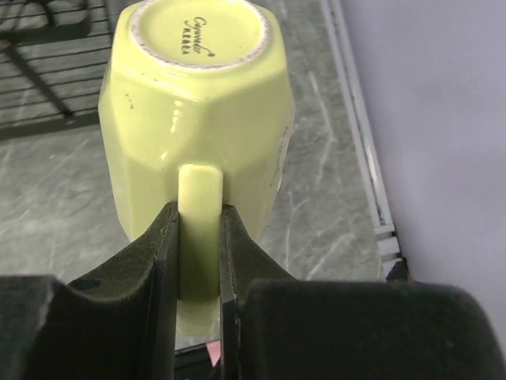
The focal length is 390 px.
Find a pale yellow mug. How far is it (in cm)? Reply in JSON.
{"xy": [197, 96], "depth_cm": 11.7}
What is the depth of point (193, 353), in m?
0.454
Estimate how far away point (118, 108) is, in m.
0.129
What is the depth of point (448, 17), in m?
0.408
